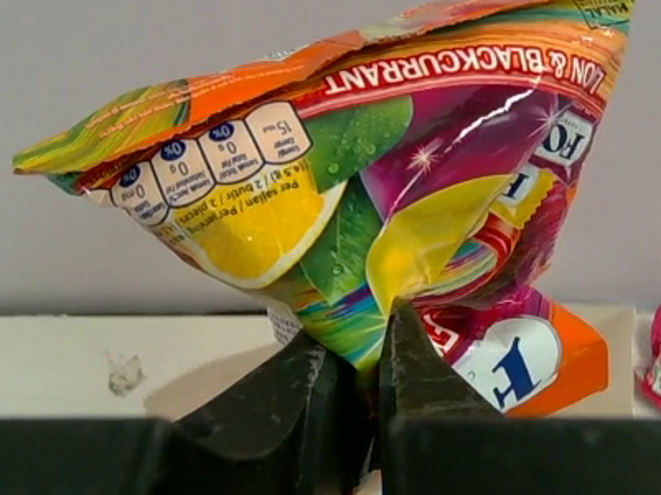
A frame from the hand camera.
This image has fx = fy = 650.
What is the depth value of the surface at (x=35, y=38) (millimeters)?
roughly 318 mm

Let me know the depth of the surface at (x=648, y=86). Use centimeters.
roughly 36.4 cm

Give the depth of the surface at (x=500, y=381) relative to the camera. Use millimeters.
roughly 165 mm

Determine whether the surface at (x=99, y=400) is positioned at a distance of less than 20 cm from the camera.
nope

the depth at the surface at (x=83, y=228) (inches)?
roughly 17.5 in

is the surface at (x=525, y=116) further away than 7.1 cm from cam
yep

